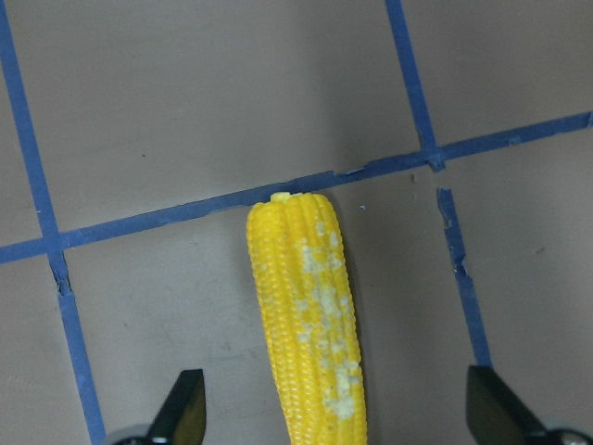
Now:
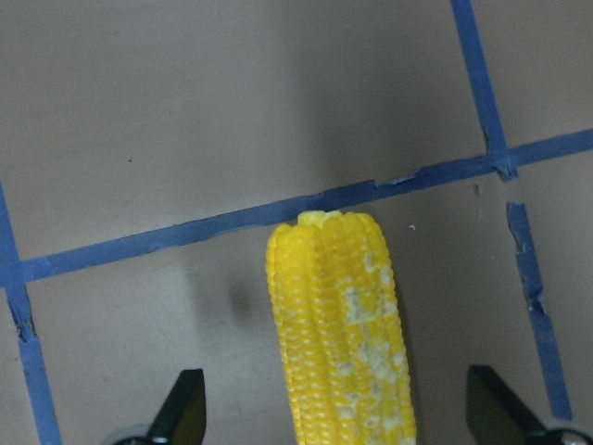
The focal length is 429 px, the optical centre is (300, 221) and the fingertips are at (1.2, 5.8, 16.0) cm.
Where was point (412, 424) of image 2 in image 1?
[355, 350]
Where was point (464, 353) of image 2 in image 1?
[404, 305]
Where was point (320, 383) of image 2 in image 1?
[284, 317]
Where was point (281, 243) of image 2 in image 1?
[256, 215]
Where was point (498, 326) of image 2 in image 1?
[430, 284]
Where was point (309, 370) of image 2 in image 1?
[277, 308]
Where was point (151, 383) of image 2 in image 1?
[160, 327]
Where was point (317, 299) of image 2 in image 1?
[281, 255]
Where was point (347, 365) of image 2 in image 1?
[304, 303]
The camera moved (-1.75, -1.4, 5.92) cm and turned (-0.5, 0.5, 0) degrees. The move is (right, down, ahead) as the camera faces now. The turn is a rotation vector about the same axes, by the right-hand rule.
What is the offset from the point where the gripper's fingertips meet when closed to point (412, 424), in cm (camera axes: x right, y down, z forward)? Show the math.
In image 1: (355, 350)
Lens distortion: small
Corrected for the turn = (355, 350) rotated by (0.5, -0.5, 0) degrees = (351, 346)
Shift in y = 346 - 424 = -78 px
Pixels from centre = 346 - 221 = 125 px
Depth = (focal length × move down - pixels from centre × move ahead) / shift = (429 × (-1.4) - 125 × 5.92) / (-78) = (-600.6 - 740) / (-78) = -1340.6 / (-78) = 17.2 cm
Right of the camera = (x - centre x) × depth / focal length = (412 - 300) × 17.2 / 429 = 4.5 cm
Down from the camera = (y - centre y) × depth / focal length = (424 - 221) × 17.2 / 429 = 8.1 cm
From the fingertips = (right, down, depth) - fingertips = (4.5, 8.1, 17.2) - (1.2, 5.8, 16.0) = (3.3, 2.3, 1.2) cm
Is that point where the fingertips would close? no
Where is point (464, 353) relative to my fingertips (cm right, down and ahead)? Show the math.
In image 1: (404, 305)
Lens distortion: small
Corrected for the turn = (404, 305) rotated by (0.5, -0.5, 0) degrees = (400, 301)
Shift in x = 400 - 464 = -64 px
Pixels from centre = 400 - 300 = 100 px
Depth = (focal length × move right - pixels from centre × move ahead) / shift = (429 × (-1.75) - 100 × 5.92) / (-64) = (-750.75 - 592) / (-64) = -1342.75 / (-64) = 21.0 cm
Right of the camera = (x - centre x) × depth / focal length = (464 - 300) × 21.0 / 429 = 8.0 cm
Down from the camera = (y - centre y) × depth / focal length = (353 - 221) × 21.0 / 429 = 6.5 cm
From the fingertips = (right, down, depth) - fingertips = (8.0, 6.5, 21.0) - (1.2, 5.8, 16.0) = (6.8, 0.7, 5.0) cm
Is that point where the fingertips would close? no
